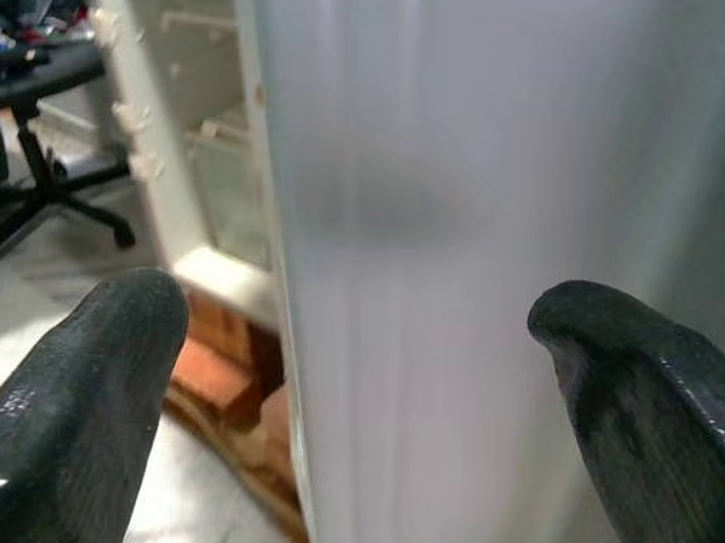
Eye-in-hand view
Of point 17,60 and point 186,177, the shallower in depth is point 186,177.
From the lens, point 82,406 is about 0.061 meters away.
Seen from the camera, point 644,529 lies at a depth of 0.074 meters.
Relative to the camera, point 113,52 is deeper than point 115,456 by 0.690 meters.
